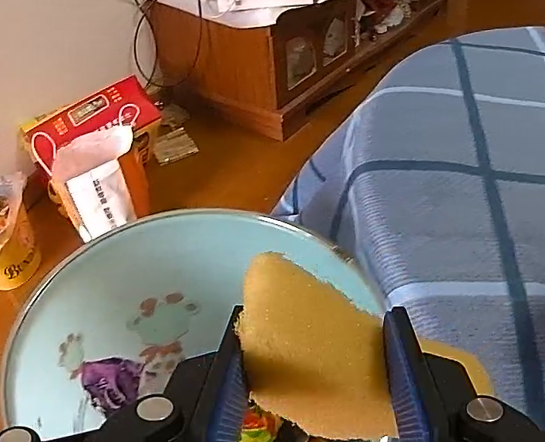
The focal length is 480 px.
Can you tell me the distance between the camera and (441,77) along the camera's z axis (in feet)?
1.30

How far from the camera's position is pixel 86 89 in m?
1.30

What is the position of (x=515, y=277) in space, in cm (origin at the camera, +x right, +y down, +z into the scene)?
(13.2, 3.2, 23.6)

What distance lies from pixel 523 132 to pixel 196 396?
347 millimetres

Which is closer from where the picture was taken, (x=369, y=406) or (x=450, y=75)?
(x=369, y=406)

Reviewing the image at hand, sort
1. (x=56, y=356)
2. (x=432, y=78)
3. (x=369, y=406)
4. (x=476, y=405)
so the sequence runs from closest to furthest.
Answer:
1. (x=476, y=405)
2. (x=369, y=406)
3. (x=56, y=356)
4. (x=432, y=78)

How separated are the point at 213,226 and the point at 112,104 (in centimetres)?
95.3

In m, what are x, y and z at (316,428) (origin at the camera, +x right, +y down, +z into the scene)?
(0.010, 0.052, 0.111)

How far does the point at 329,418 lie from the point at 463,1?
105.20 inches

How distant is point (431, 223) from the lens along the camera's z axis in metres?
0.27

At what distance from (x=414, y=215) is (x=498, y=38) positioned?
0.31m

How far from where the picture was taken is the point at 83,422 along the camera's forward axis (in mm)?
297

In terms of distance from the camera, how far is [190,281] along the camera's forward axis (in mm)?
349

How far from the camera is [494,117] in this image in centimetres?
35.3

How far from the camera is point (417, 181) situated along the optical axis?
0.30 metres

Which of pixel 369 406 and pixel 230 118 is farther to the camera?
pixel 230 118

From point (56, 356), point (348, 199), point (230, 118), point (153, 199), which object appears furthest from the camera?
point (230, 118)

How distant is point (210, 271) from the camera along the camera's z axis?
0.34 metres

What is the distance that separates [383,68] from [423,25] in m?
0.49

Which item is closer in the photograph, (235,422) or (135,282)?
(235,422)

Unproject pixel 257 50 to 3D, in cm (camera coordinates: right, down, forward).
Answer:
(-4.5, -44.1, 118.2)

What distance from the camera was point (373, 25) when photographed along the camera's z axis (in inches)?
62.91

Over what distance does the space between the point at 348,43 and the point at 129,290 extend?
52.85 inches
